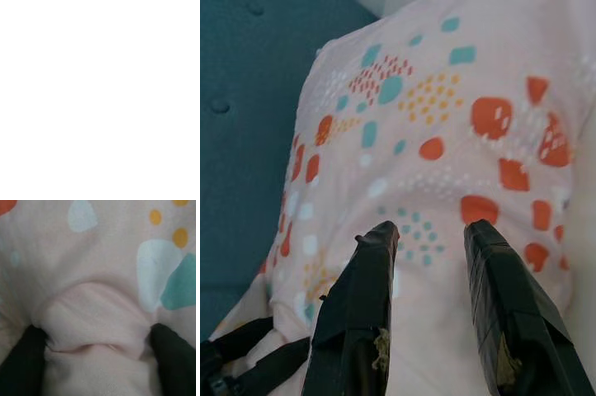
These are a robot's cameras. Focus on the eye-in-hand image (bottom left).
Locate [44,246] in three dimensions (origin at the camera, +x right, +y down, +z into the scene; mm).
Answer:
(-17, -17, 75)

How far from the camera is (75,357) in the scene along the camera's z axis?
0.076 metres

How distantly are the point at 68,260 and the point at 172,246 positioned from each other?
3.8 centimetres

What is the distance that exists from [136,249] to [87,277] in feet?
0.067

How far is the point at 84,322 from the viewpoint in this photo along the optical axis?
0.257ft

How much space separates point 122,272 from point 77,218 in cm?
2.4

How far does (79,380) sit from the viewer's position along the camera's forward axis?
7.2 cm

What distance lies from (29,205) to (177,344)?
6.9 centimetres

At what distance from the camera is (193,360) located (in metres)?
0.080

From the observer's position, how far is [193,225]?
91 millimetres

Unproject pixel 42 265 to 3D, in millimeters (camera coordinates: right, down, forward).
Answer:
(-19, -11, 78)

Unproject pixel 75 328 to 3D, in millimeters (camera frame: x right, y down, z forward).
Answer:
(-8, 10, 78)

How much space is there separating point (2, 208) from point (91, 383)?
6.4cm

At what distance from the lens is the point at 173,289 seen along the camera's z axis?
0.100 m

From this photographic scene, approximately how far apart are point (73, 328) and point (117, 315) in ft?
0.053

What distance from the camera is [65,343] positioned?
0.077 metres

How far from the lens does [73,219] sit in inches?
2.95

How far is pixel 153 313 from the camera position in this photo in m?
0.094
